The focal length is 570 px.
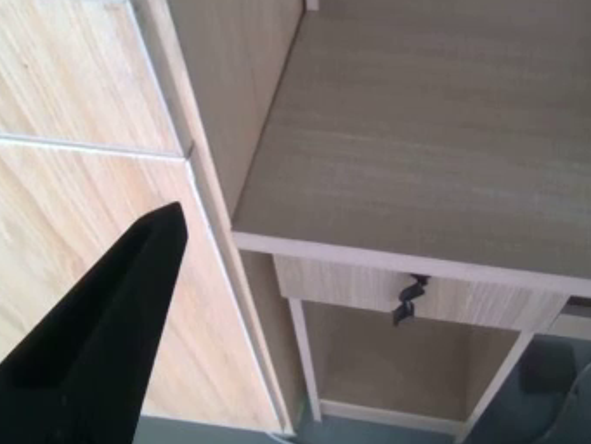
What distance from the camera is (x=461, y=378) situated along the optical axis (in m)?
1.024

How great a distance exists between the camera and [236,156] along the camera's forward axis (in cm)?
52.0

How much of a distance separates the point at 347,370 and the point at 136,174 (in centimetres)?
70.1

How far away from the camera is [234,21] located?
47.0 cm

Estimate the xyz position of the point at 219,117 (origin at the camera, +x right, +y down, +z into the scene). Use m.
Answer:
(-0.058, -0.080, 0.458)

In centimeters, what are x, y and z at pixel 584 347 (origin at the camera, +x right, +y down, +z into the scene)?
(60.9, 26.5, 115.5)

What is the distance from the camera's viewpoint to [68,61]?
37.2 cm

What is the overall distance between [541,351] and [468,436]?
0.244m

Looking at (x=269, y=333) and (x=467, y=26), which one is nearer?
(x=467, y=26)

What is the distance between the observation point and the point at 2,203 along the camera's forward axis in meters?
0.535

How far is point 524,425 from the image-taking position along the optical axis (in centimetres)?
107.6

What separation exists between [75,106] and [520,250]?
371mm

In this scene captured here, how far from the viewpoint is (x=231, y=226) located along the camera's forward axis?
1.726 feet

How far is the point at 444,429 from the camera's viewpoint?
105.4cm

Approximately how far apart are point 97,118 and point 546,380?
3.400 feet

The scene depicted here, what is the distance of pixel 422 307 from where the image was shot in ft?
1.930

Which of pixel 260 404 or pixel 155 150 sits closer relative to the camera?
pixel 155 150

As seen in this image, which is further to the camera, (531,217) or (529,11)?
(529,11)

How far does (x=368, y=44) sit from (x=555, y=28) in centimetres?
22.6

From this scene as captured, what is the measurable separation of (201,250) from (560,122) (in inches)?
15.11

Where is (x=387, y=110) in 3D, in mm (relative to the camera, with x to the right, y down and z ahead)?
(97, -115, 601)

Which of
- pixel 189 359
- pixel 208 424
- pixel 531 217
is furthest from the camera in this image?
pixel 208 424

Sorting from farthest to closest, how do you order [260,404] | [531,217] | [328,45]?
[260,404]
[328,45]
[531,217]
